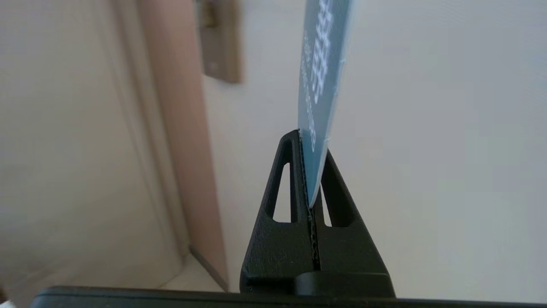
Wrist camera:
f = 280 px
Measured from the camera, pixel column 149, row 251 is 92 centimetres away.
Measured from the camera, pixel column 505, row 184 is 23 centimetres away.
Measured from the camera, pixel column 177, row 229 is 104 centimetres away.
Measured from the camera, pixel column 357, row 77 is 29 centimetres away.
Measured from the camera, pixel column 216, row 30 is 39 centimetres away.
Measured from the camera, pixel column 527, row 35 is 19 centimetres away.
